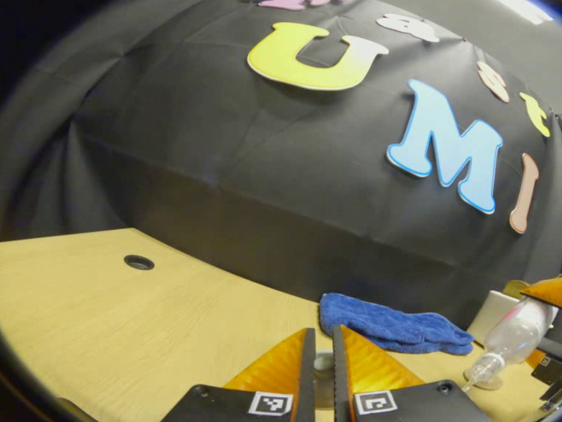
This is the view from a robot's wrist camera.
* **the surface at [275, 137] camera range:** 46.5 cm
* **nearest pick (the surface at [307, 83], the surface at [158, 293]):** the surface at [158, 293]
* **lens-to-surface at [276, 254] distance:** 46.3 cm
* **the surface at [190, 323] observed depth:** 23.3 cm
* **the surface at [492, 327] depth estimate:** 32.2 cm
